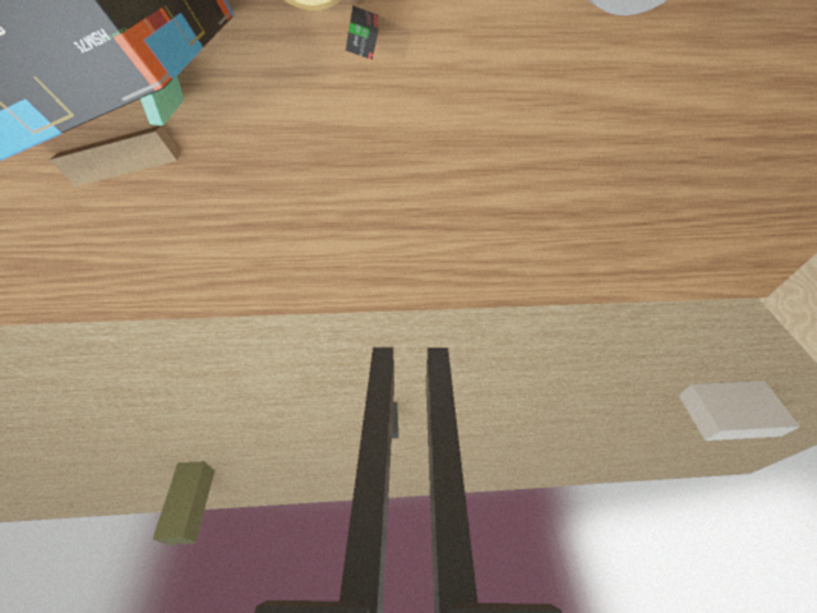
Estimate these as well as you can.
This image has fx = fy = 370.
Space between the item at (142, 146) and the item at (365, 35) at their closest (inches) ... 8.3 inches
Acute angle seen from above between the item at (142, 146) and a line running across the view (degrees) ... 12 deg
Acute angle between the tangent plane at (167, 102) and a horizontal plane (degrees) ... 90 deg
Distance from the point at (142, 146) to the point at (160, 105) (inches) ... 3.2 inches
